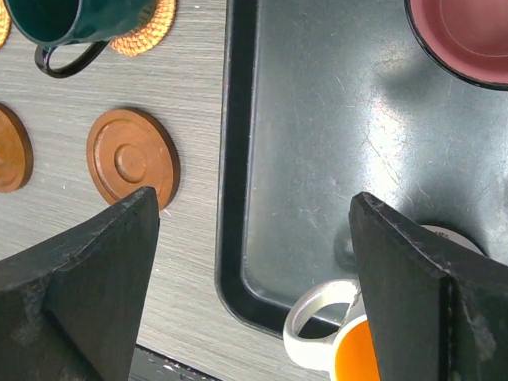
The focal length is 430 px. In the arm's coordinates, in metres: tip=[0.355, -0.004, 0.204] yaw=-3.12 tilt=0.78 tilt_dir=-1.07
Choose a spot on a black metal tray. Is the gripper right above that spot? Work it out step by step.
Black metal tray: at (350, 118)
Where the gripper would land: (364, 123)
Gap right in the picture ≈ -0.011 m
Gap up in the picture ≈ 0.003 m
Picture right, in the arm's axes = (cos(yaw), sin(yaw)) = (cos(-3.12), sin(-3.12)) = (-1.000, -0.022)
Picture up, in the arm's axes = (-sin(yaw), cos(yaw)) = (0.022, -1.000)
Move = gap right · picture right + gap up · picture up = -0.011 · (-1.000, -0.022) + 0.003 · (0.022, -1.000) = (0.011, -0.003) m
Target = tip + move = (0.355, -0.004) + (0.011, -0.003) = (0.366, -0.007) m
Distance to move = √(0.011² + (-0.003)²) = 0.011 m
Lined up (within 0.02 m)? 0.011 < 0.02, so yes
